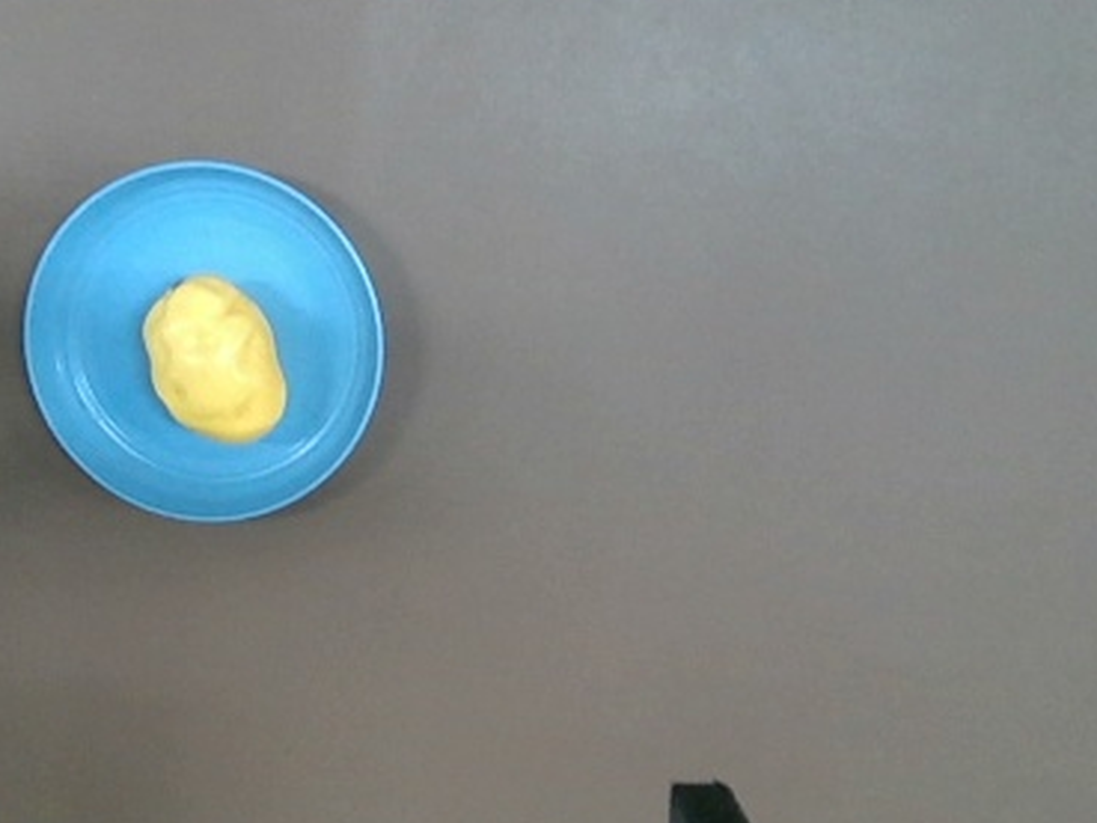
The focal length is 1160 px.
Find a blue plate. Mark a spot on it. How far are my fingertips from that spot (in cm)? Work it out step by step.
Where the fingertips would meet: at (332, 806), depth ≈ 16.4 cm
Blue plate: at (159, 227), depth ≈ 62.8 cm
Ahead = object depth − fingertip depth = 62.8 − 16.4 = 46.4 cm
Right of the fingertips ≈ -12.5 cm
Down from the fingertips ≈ -14.8 cm
Distance = √(ahead² + right² + down²) = √(46.4² + (-12.5)² + (-14.8)²) = 50.3 cm
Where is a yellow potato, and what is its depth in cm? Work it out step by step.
Pixel: (218, 381)
Edge pixels: (191, 277), (234, 441)
Size in pixels = √((234 − 191)² + (441 − 277)²) = 170 px
Physical size ≈ 9.0 cm
Depth = focal length × physical size ÷ size in pixels = 1160 × 9.0 ÷ 170 = 61.4 cm
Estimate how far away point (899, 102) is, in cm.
60.0
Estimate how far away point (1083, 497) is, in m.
0.632
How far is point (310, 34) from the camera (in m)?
0.614
